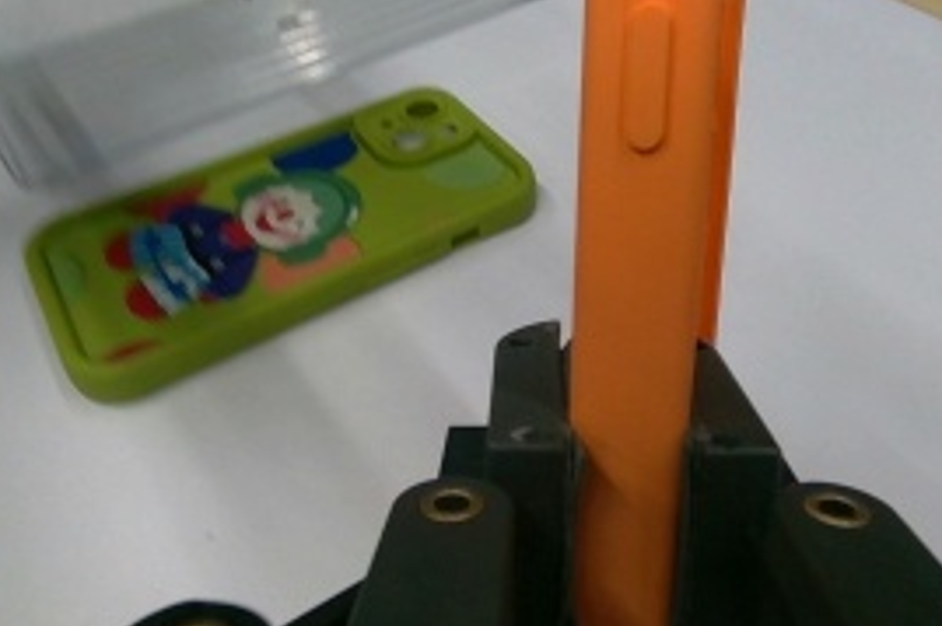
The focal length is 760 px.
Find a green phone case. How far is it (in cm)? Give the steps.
Pixel: (176, 271)
Opposite edges: (51, 328), (492, 131)
Apparent span = sqrt((492 - 51)^2 + (328 - 131)^2) = 483 px
Actual span: about 15.0 cm
Distance from the camera = focal length * actual span / apparent span = 760 * 15.0 / 483 = 23.6 cm
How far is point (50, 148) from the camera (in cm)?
28.3
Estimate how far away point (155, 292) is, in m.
0.220
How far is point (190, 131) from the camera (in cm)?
29.0
